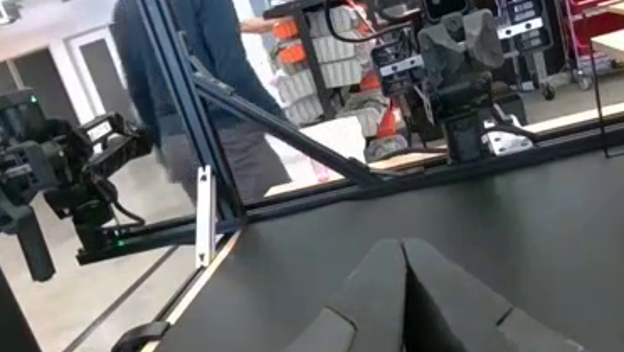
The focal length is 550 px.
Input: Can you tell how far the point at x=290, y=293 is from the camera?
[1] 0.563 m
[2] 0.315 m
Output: [1]
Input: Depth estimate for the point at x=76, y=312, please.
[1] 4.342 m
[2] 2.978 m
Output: [2]
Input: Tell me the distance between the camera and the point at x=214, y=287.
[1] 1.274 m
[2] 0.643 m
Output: [2]
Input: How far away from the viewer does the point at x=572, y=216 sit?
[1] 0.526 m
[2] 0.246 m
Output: [1]
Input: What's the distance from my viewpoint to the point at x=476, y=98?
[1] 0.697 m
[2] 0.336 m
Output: [1]
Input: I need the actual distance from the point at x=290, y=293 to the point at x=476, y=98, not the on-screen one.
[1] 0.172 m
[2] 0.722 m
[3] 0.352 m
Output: [3]
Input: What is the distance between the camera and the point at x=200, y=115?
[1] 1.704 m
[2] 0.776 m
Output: [2]
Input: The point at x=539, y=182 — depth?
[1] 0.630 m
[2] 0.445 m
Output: [1]
